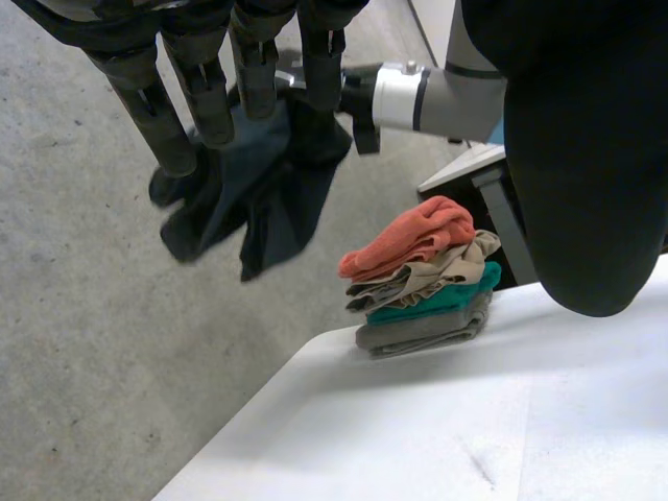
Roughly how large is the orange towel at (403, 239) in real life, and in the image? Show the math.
Real size: about 23.6 cm
Endpoints: (339, 266), (467, 213)
Size in the image = sqrt((467 - 339)^2 + (266 - 213)^2) = 139 px
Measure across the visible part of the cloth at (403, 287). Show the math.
Real size: about 27.9 cm
Endpoints: (350, 310), (499, 247)
Size in the image = sqrt((499 - 350)^2 + (310 - 247)^2) = 162 px
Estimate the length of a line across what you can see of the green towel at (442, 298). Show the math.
Real size: about 20.7 cm
Endpoints: (387, 323), (500, 274)
Size in the image = sqrt((500 - 387)^2 + (323 - 274)^2) = 123 px
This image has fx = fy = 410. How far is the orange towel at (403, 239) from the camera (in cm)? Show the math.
Depth = focal length * real size / size in the image = 410 * 23.6 / 139 = 69.6 cm
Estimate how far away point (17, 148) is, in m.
0.614
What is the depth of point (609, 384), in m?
0.412
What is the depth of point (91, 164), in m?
0.697
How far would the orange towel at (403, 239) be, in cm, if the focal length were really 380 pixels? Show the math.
Depth = focal length * real size / size in the image = 380 * 23.6 / 139 = 64.5 cm
